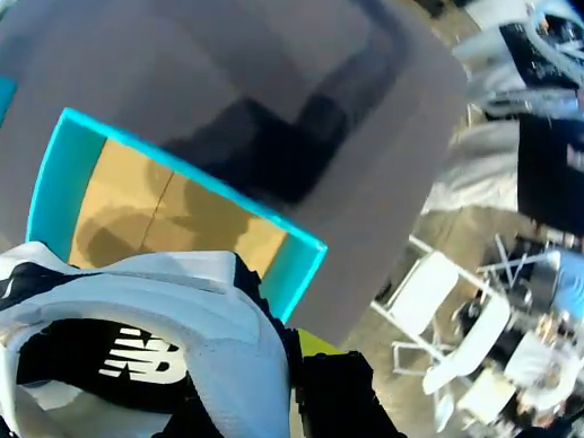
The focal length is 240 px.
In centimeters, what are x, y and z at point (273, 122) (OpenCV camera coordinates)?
(-2.8, -15.8, 36.7)

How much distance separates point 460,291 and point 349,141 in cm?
206.9

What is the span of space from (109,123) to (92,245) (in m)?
0.216

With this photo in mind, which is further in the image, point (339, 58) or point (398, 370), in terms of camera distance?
point (398, 370)

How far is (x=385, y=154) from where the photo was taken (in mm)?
425

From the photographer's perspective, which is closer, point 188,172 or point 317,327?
point 188,172

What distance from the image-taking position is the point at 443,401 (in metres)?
0.967

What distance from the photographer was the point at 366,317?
144.6 cm

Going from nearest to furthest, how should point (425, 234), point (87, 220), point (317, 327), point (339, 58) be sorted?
1. point (87, 220)
2. point (339, 58)
3. point (317, 327)
4. point (425, 234)

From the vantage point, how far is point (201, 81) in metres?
0.327

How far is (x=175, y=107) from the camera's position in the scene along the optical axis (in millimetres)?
324

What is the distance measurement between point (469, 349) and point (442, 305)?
0.952 meters

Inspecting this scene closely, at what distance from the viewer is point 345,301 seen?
45.3 centimetres

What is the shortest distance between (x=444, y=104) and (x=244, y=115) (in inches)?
18.56

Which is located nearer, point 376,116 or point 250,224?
point 250,224

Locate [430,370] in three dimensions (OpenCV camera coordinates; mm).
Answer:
(1006, 1038, 1221)

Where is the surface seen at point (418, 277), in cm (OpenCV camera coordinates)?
(56.5, 24.6, 93.2)

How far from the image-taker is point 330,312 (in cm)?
44.9

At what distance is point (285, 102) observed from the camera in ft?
1.201

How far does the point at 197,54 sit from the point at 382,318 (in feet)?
5.651

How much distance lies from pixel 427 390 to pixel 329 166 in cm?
186.9

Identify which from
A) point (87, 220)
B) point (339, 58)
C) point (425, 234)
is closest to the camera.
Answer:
point (87, 220)

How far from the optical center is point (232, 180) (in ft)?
1.200
